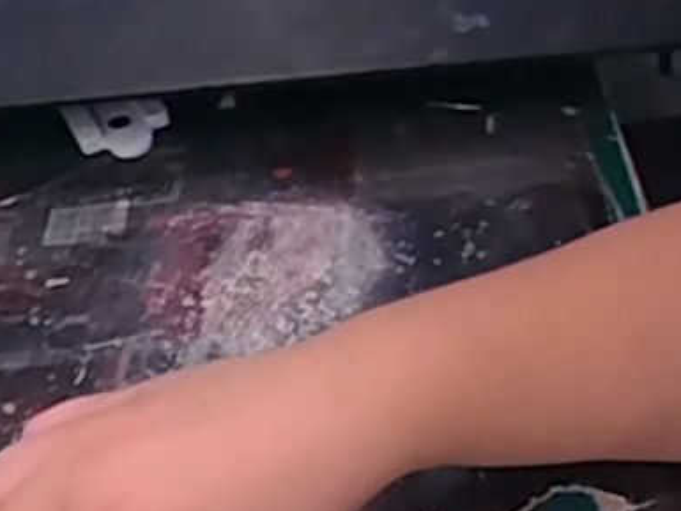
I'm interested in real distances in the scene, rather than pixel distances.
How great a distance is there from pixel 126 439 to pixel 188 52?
0.249 meters

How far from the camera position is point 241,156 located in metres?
0.482

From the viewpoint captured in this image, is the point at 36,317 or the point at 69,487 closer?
the point at 69,487

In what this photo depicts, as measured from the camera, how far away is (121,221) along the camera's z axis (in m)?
0.455

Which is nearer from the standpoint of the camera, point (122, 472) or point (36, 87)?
point (122, 472)

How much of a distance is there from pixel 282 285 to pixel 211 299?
29mm

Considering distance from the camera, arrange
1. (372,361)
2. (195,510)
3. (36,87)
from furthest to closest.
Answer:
(36,87) > (372,361) > (195,510)

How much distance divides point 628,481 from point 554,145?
6.98 inches

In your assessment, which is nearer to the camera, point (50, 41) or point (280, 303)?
point (280, 303)

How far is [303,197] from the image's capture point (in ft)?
1.484

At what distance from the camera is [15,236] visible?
456mm

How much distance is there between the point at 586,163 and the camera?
445 mm

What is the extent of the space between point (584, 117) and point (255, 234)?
16.3 cm

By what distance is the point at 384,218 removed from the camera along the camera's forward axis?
438 millimetres

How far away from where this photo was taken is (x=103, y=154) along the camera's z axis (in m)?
0.489

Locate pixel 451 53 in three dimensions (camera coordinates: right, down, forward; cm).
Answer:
(5.0, -9.1, 45.2)

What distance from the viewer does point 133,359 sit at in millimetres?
399

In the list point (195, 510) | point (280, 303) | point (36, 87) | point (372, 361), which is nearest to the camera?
point (195, 510)

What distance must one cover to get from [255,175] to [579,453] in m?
0.214

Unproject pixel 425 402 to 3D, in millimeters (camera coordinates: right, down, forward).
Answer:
(24, 41, 284)

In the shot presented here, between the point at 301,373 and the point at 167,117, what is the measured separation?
0.239 meters

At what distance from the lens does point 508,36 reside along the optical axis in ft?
1.490

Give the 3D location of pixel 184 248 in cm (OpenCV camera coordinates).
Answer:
(-6.6, -0.3, 43.9)
